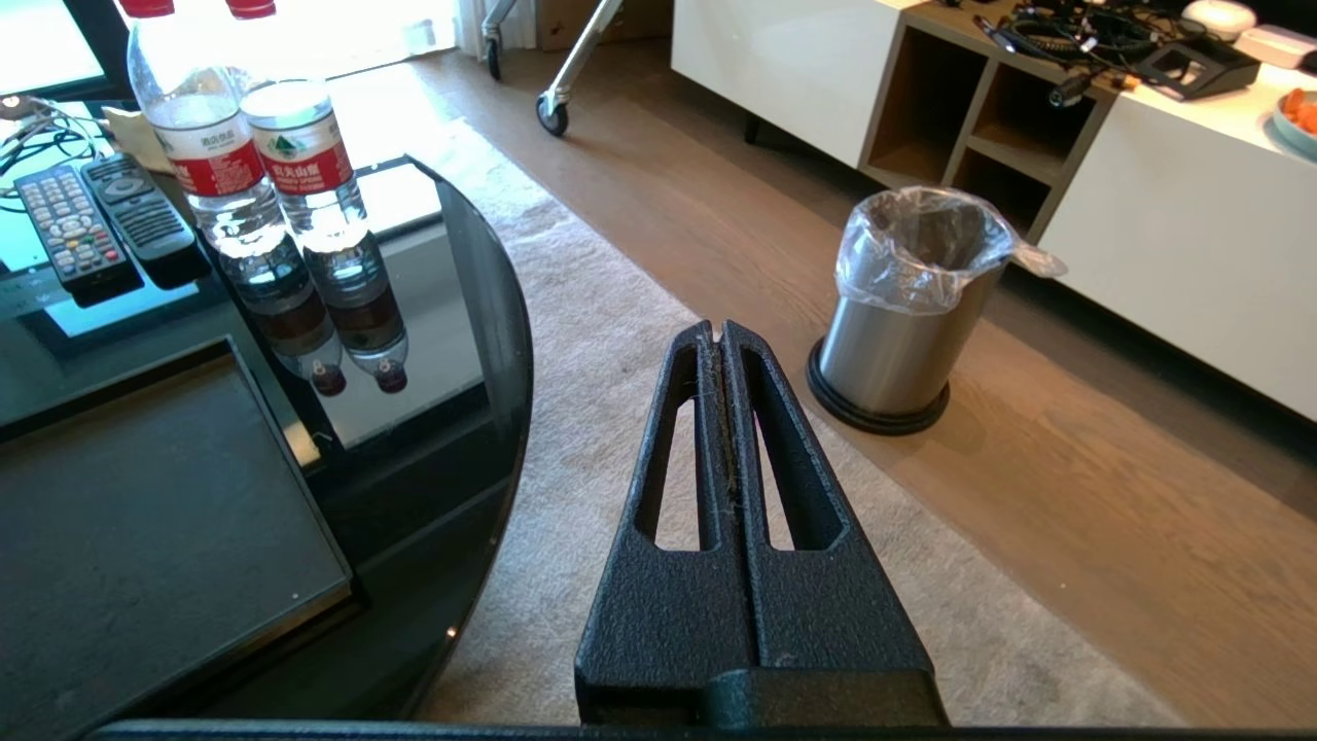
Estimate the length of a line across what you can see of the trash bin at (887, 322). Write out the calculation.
Physical size ≈ 36.8 cm
Edges: (820, 400), (990, 204)
Size in pixels = sqrt((990 - 820)^2 + (400 - 204)^2) = 259 px
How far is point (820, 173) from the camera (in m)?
1.567
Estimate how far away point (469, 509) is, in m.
0.421
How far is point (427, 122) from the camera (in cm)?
165.7
